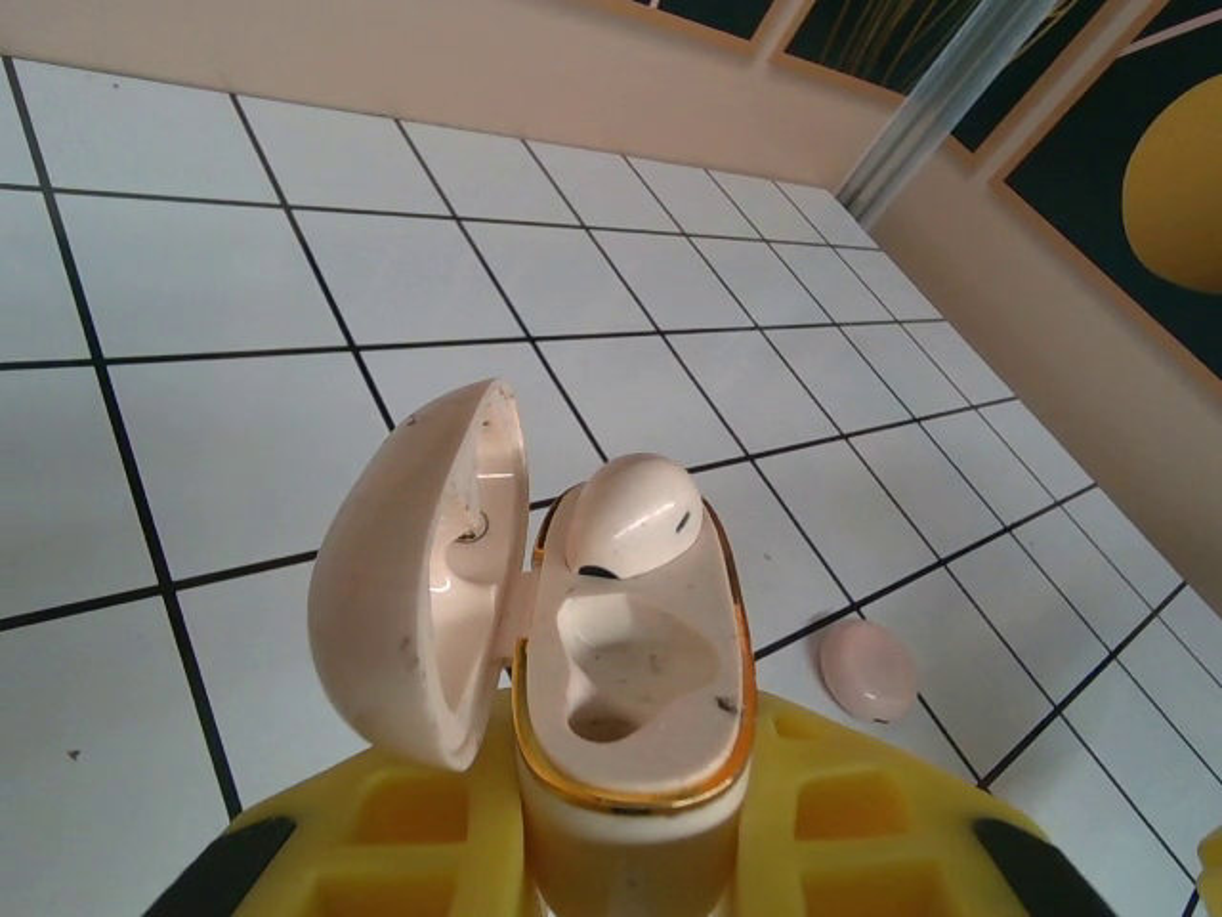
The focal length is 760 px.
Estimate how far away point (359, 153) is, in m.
0.44
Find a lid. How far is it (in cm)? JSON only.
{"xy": [417, 564], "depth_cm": 6.1}
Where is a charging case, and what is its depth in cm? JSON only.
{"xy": [634, 673], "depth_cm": 7.6}
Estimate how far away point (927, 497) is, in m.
0.50
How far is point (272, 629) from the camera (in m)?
0.25
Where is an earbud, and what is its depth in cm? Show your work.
Location: (638, 514)
Edge pixels: (573, 516), (703, 516)
Apparent span = 703 - 573 = 130 px
Real span ≈ 1.5 cm
Depth = focal length × real span / apparent span = 760 × 1.5 / 130 = 8.8 cm
